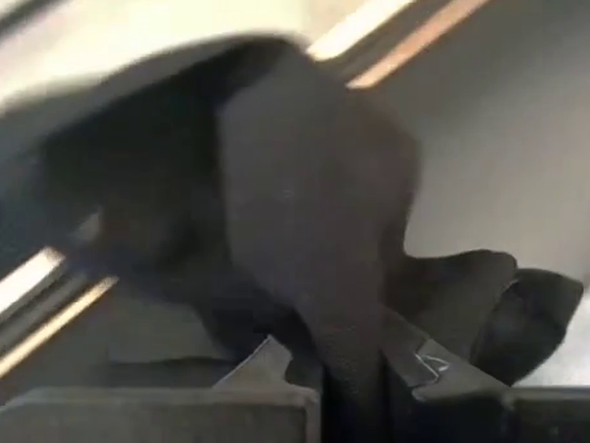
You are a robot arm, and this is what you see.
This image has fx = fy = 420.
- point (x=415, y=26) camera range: 31 cm
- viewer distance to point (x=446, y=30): 31 cm
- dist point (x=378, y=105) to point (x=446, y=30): 8 cm
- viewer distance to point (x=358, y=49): 29 cm
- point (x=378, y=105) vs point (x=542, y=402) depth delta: 26 cm
